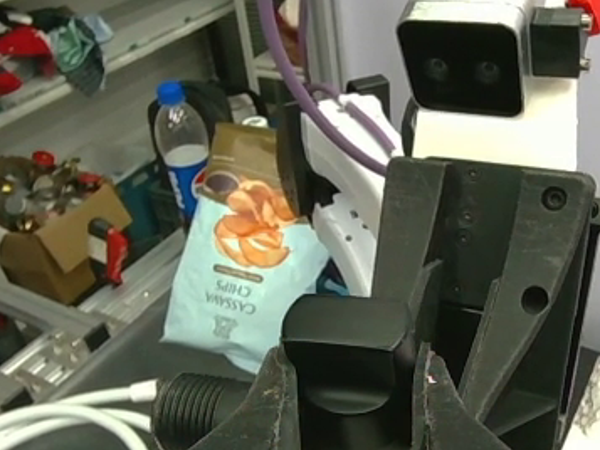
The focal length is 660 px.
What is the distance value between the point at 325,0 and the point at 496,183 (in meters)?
0.509

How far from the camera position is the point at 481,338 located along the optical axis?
7.36 inches

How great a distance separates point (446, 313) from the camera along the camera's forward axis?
0.745 ft

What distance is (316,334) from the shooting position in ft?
0.402

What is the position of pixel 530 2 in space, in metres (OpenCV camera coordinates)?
(0.074, -0.071, 0.209)

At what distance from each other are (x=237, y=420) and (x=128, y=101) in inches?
107.85

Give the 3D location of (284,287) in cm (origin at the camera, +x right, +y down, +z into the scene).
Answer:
(-1.5, 7.0, 73.2)

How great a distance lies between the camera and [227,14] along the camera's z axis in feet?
9.243

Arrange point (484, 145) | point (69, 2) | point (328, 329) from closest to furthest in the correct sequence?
point (328, 329)
point (484, 145)
point (69, 2)

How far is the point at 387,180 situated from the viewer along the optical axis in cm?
22.5

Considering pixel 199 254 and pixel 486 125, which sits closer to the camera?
pixel 486 125

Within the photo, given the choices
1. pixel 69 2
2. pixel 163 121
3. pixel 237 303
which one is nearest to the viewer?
pixel 237 303

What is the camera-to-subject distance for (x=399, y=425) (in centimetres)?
13.0

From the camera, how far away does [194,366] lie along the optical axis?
775mm

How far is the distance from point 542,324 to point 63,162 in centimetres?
224.7

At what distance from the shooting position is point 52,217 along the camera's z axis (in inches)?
79.88

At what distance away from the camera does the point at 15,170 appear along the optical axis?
2268mm

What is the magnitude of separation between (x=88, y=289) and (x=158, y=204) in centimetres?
42.2

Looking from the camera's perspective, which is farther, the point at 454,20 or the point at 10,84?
the point at 10,84

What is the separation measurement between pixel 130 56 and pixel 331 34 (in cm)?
182.0

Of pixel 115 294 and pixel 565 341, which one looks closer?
pixel 565 341

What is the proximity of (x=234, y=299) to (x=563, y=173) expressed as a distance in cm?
57.8

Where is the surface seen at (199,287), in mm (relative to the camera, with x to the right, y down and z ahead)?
(-113, 73, 772)
